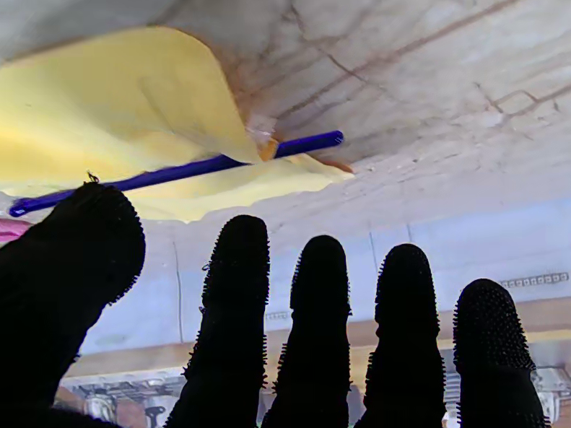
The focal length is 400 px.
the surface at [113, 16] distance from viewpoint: 89 mm.
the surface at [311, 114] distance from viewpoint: 147 mm.
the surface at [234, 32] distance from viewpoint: 99 mm.
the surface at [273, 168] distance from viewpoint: 192 mm.
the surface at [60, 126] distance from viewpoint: 132 mm.
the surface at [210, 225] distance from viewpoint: 329 mm.
